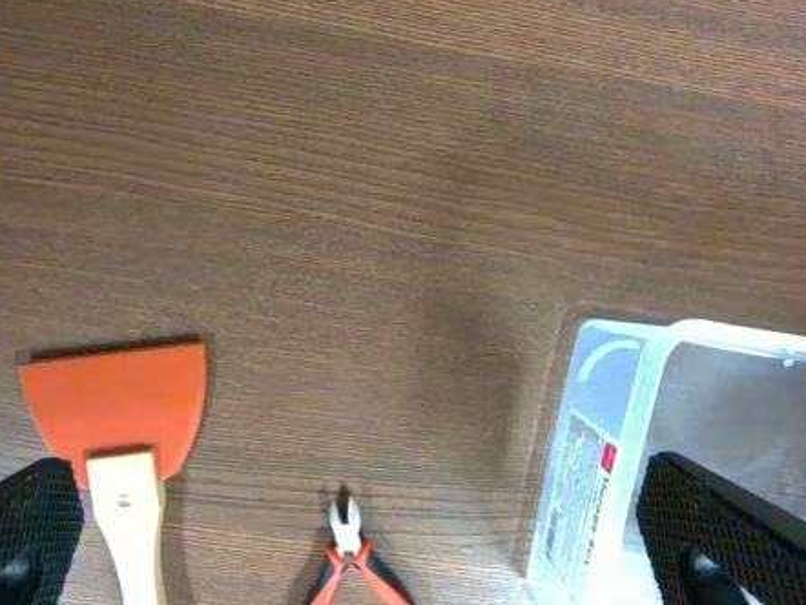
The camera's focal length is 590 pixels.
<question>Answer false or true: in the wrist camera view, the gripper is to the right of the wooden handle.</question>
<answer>true</answer>
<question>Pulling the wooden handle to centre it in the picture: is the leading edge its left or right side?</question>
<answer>right</answer>
